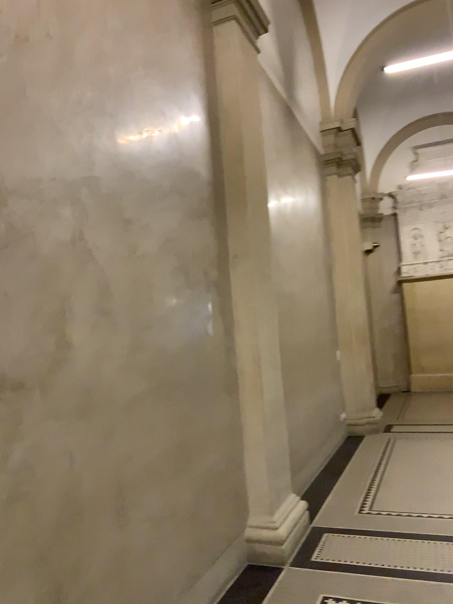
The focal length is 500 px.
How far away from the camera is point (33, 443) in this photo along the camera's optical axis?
5.85 feet

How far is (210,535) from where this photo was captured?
303 cm

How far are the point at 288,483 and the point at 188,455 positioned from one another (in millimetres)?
1262

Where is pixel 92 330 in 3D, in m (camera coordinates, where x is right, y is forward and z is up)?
(-0.58, 2.16, -0.13)

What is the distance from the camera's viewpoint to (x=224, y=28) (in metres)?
3.80

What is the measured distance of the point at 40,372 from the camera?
1850mm

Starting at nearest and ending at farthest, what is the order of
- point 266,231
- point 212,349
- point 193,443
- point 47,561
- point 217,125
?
point 47,561 → point 193,443 → point 212,349 → point 217,125 → point 266,231

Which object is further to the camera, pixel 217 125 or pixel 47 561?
pixel 217 125

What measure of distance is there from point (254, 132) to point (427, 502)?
132 inches

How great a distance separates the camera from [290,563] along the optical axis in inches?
130

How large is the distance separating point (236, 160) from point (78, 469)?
254cm

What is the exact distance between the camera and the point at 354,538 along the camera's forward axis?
12.0 ft

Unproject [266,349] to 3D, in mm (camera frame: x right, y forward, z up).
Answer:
(294, 3775, -366)

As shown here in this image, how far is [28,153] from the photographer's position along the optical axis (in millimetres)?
1901

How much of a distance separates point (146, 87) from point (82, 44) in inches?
21.8

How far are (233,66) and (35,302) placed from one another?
2.73m

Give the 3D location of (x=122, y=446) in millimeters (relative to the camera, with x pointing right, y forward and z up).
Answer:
(-475, 2285, -660)

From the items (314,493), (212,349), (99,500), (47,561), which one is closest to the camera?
(47,561)

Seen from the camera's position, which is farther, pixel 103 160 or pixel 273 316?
pixel 273 316

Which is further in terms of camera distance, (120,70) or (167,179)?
(167,179)

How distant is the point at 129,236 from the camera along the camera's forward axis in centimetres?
250

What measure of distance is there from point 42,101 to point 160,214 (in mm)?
945

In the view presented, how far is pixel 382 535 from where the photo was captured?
12.0 ft
